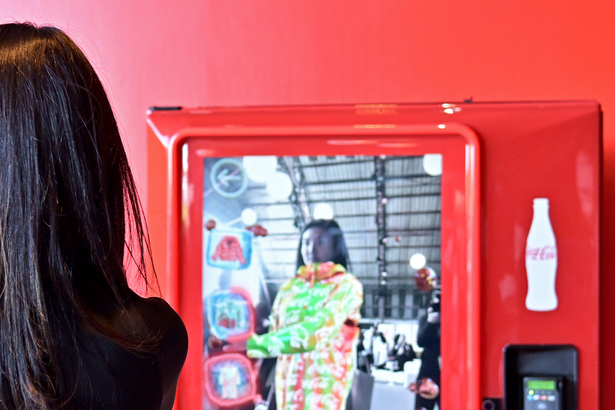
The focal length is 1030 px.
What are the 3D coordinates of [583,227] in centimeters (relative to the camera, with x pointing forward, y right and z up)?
(216, 58, -5)

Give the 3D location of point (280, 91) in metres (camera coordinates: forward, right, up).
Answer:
(2.88, -0.08, 0.32)

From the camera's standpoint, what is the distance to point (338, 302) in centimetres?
221

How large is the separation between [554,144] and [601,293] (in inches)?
17.4

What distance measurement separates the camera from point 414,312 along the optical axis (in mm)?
2197

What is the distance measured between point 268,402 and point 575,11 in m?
1.35

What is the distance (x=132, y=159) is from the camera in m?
2.96

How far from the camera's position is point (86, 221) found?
1016 millimetres

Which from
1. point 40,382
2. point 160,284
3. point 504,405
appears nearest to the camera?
point 40,382

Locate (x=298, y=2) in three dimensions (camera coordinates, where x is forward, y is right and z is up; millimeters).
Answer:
(2868, -25, 561)

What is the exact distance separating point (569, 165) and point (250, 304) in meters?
0.74

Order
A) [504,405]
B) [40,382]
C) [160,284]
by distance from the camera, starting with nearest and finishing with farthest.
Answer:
[40,382] < [504,405] < [160,284]

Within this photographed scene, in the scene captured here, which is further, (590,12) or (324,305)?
(590,12)

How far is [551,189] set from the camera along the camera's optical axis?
85.6 inches

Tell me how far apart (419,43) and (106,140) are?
73.9 inches

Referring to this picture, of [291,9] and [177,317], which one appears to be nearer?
[177,317]

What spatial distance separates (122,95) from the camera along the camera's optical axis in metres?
2.93

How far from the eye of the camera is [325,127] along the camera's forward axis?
220 cm

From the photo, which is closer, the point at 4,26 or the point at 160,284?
the point at 4,26

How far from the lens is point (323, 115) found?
2213 mm

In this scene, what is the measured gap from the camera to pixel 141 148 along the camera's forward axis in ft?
9.63

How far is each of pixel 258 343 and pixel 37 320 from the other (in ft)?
4.21

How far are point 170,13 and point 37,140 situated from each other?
1.99 metres
